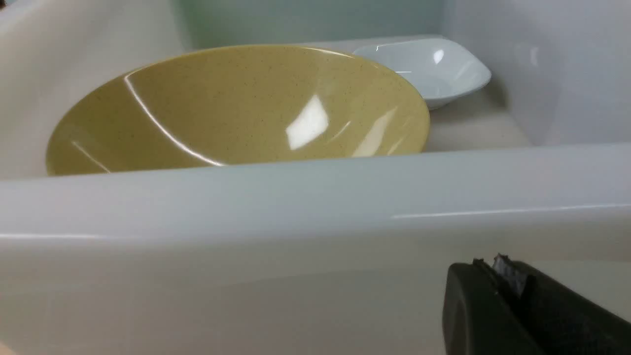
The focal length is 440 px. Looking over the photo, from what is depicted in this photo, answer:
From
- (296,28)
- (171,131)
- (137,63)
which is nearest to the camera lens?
(171,131)

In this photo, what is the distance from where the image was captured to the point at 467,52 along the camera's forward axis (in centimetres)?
47.4

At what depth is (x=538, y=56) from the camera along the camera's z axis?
1.279ft

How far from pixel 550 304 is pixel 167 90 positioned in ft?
0.96

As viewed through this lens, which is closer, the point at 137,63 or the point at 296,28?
the point at 137,63

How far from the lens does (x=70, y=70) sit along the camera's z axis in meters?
0.30

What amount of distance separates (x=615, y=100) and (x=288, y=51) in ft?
0.78

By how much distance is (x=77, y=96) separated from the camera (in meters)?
0.30

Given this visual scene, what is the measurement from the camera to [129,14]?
0.42m

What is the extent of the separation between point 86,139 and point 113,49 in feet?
0.46

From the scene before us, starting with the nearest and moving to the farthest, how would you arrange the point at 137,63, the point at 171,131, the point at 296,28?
the point at 171,131 < the point at 137,63 < the point at 296,28

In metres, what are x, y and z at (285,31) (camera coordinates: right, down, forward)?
(-0.044, -0.206, 0.605)

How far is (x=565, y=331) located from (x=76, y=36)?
1.109ft

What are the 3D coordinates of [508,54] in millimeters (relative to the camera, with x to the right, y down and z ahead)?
(187, -127, 440)

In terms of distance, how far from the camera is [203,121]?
1.091 feet

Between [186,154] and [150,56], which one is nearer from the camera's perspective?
[186,154]

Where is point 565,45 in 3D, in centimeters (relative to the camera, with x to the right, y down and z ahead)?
(19.6, -10.9, 35.4)

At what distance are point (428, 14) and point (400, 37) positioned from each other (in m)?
0.04

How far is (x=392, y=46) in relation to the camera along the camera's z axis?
0.49 metres

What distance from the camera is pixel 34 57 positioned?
0.852 feet

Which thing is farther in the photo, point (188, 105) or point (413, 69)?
point (413, 69)

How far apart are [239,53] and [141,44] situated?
5.57 inches

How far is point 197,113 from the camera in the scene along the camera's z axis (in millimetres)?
332
